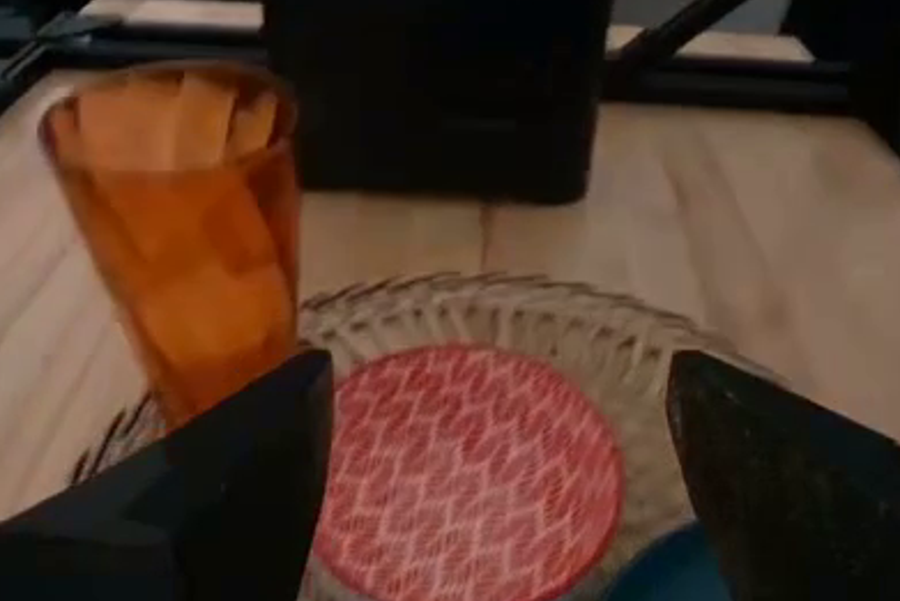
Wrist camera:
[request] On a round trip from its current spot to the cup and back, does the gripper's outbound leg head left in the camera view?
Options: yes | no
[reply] yes
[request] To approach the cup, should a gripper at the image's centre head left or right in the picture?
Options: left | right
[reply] left
